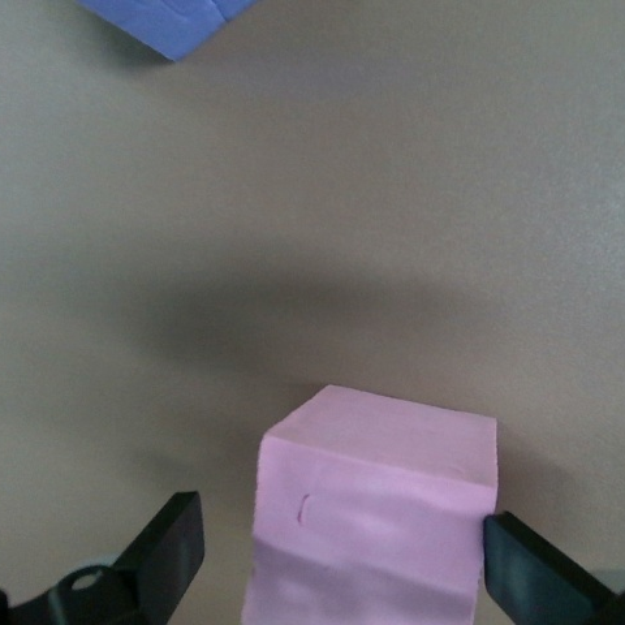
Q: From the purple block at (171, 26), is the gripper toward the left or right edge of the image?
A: right
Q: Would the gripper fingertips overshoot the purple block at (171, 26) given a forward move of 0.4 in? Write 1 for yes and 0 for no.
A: 0
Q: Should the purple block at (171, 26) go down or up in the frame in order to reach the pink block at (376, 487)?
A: down
